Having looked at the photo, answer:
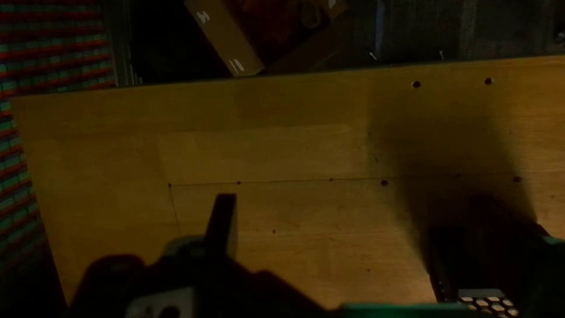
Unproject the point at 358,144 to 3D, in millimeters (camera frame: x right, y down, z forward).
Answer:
(99, -19, 558)

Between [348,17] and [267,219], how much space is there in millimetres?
802

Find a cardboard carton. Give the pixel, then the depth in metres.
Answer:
(220, 33), 1.231 metres

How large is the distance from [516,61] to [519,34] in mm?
976

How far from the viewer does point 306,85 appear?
0.544 m

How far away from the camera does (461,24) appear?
134.0 centimetres

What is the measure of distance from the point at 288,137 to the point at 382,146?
0.122m

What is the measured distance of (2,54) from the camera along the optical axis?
0.944 m

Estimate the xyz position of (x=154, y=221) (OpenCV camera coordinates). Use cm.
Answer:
(-19.2, 9.3, 64.3)

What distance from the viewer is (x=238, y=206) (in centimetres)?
61.3

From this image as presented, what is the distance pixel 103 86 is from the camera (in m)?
1.342

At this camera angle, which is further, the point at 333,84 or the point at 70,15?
the point at 70,15

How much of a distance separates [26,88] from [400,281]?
0.944m

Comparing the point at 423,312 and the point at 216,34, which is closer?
the point at 423,312

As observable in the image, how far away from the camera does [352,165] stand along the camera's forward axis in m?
0.569

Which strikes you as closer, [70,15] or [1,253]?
[1,253]

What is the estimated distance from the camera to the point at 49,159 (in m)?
0.637

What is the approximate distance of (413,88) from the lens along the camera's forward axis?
525 mm
